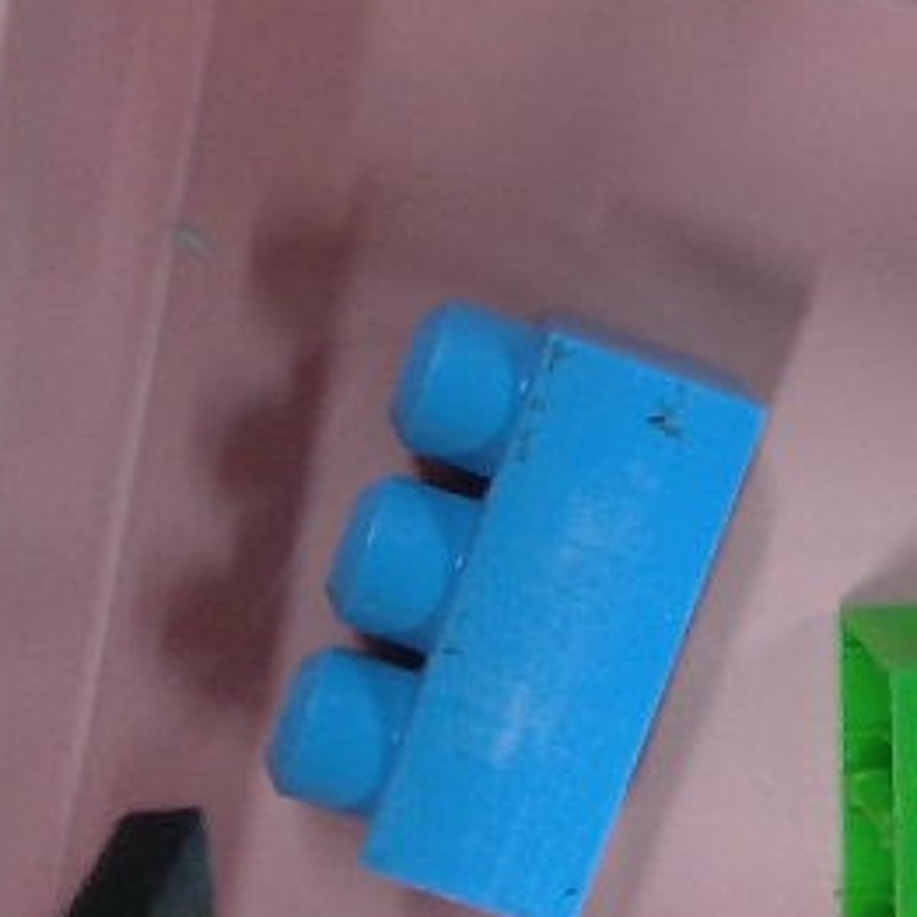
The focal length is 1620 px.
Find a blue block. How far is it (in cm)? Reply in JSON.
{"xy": [537, 600], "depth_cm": 27.7}
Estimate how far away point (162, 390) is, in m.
0.307
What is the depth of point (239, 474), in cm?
31.0
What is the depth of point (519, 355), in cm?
27.8
